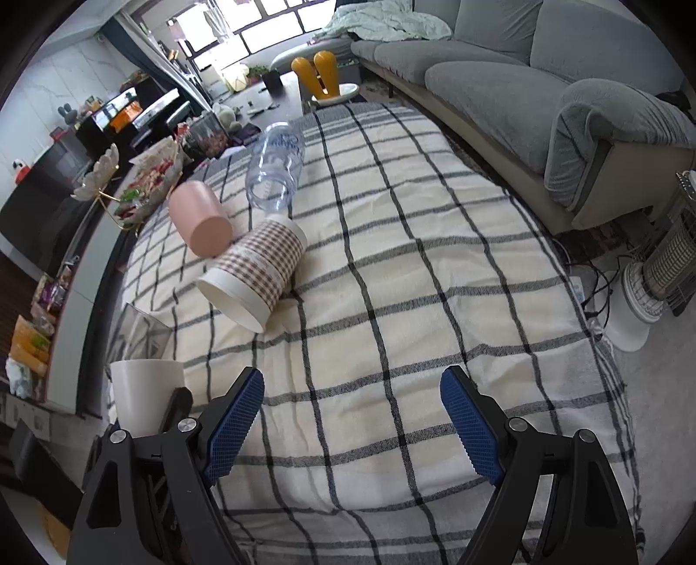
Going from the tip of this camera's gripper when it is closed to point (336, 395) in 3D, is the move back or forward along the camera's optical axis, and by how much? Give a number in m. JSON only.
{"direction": "forward", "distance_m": 0.059}

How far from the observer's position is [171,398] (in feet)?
0.502

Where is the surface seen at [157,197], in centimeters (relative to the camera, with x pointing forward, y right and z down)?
(50.6, -48.9, -25.7)

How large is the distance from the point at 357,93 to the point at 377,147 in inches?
43.48

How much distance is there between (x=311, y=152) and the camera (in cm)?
34.8

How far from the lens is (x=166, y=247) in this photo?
34.8 cm

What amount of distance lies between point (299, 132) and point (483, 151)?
2.230 feet

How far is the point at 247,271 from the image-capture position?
7.47 inches

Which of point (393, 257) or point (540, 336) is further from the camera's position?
point (393, 257)

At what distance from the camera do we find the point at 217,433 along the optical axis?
0.069 metres

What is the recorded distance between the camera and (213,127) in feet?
2.022

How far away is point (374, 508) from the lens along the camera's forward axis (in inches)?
5.65

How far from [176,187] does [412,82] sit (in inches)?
39.05

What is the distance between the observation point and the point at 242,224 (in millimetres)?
311

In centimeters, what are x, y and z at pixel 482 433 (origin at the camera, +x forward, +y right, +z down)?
(7.2, 4.2, 4.3)

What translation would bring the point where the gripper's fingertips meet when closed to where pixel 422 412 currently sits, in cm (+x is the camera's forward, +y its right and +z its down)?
(3.8, 4.7, 4.0)

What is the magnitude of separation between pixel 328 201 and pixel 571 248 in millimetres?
803

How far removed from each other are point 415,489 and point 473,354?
103 mm

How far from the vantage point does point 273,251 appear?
0.208 metres

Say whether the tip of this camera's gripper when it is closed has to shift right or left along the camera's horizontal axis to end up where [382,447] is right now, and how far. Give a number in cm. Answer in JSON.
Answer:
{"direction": "right", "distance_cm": 1.9}

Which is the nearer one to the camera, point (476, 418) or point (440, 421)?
point (476, 418)

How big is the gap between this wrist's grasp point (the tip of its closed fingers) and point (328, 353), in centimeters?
7.8

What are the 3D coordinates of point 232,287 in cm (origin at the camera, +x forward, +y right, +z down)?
(17.9, -8.6, -0.9)

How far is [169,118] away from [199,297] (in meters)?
2.687

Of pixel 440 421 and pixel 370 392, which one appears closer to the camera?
pixel 440 421

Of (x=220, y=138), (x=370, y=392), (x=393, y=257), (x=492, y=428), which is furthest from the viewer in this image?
(x=220, y=138)

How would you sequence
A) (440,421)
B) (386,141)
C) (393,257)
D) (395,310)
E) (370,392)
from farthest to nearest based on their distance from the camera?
(386,141)
(393,257)
(395,310)
(370,392)
(440,421)
